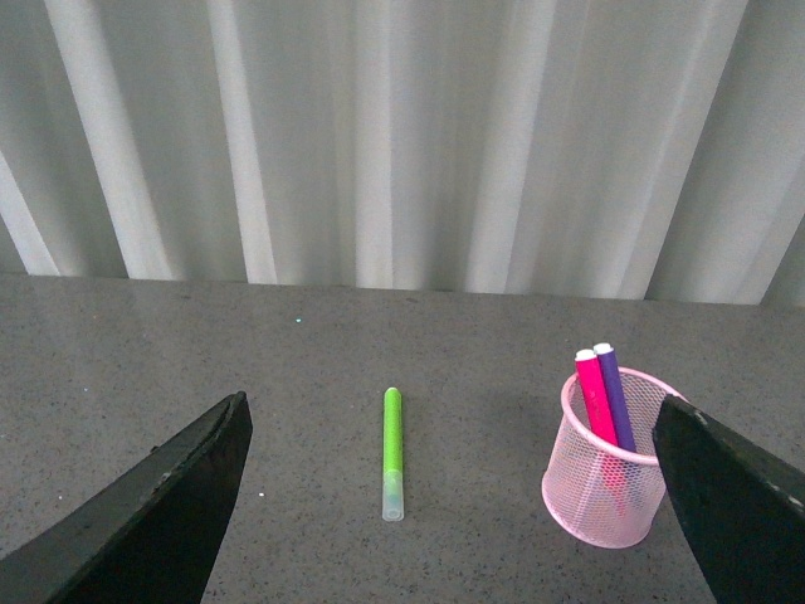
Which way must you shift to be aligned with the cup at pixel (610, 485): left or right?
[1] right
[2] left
1
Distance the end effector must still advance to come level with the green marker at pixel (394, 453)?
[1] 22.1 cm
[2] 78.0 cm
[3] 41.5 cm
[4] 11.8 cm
1
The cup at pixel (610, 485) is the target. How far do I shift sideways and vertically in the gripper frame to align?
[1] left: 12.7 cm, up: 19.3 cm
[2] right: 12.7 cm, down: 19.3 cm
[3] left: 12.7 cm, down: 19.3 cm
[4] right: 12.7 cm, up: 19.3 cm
2
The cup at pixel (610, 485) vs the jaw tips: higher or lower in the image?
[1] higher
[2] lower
2
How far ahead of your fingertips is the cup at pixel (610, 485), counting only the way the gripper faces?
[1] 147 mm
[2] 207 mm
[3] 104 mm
1
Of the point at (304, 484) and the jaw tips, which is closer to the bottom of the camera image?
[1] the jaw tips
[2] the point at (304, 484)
2
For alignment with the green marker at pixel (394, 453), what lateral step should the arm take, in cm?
left: 1.5 cm
